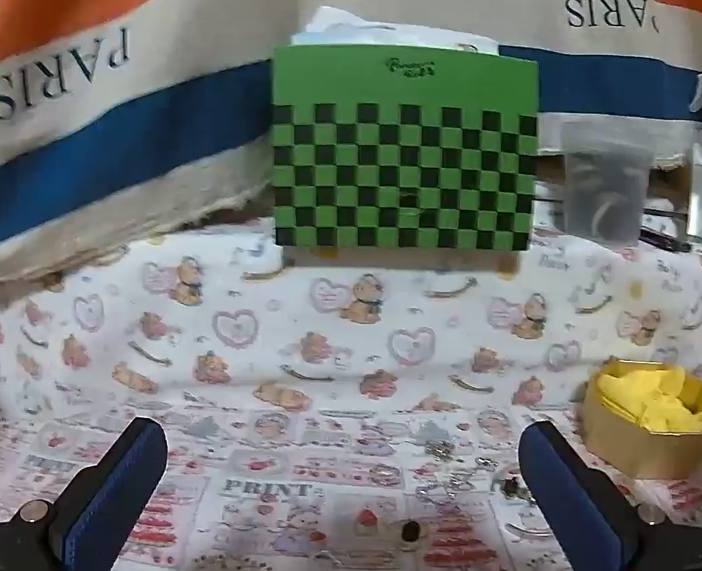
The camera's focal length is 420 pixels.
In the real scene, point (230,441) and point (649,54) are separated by 52 cm, point to point.
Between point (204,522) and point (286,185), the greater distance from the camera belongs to point (286,185).
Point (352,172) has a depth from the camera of 25 cm.
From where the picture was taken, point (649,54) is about 29 cm away.
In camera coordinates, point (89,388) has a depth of 31 cm.
